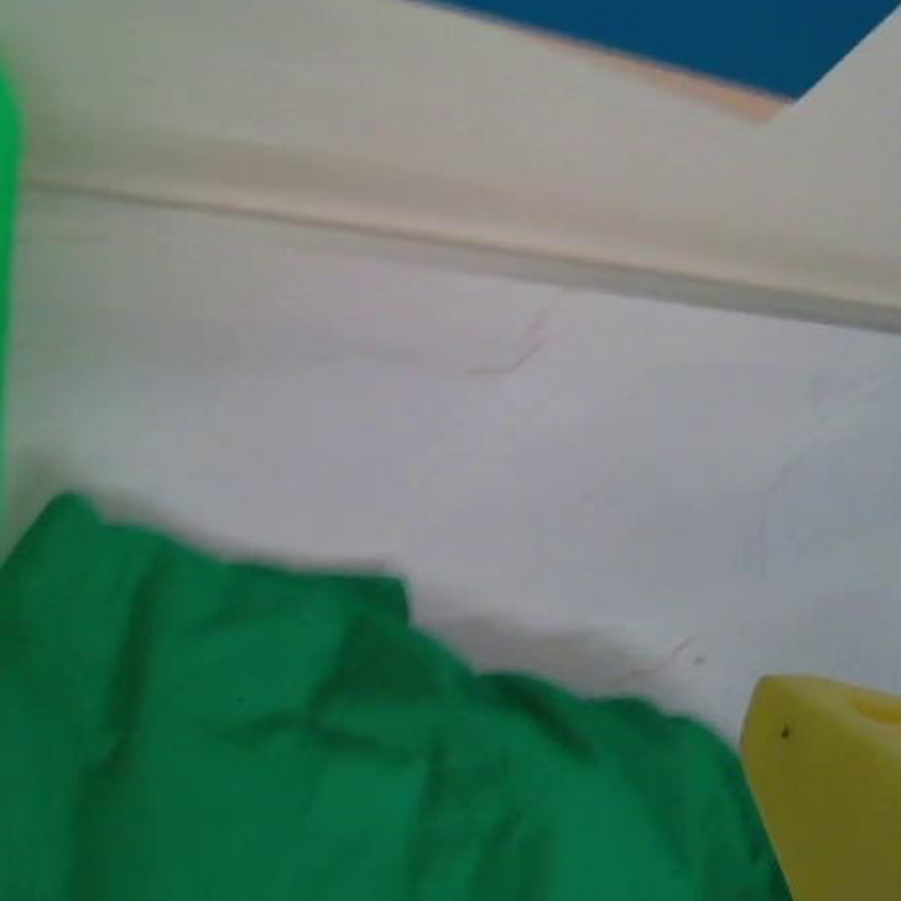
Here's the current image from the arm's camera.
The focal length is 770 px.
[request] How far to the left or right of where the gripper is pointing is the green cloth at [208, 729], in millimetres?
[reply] 50 millimetres left
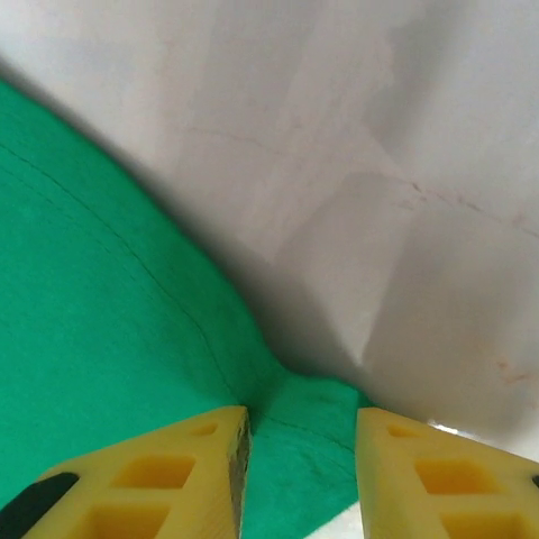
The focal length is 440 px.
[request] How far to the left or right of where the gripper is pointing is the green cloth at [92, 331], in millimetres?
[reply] 54 millimetres left
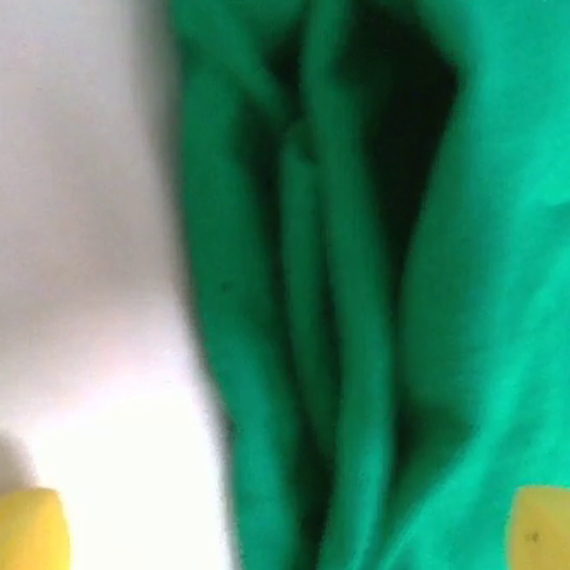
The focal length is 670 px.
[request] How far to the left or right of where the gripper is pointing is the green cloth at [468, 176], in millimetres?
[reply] 25 millimetres right
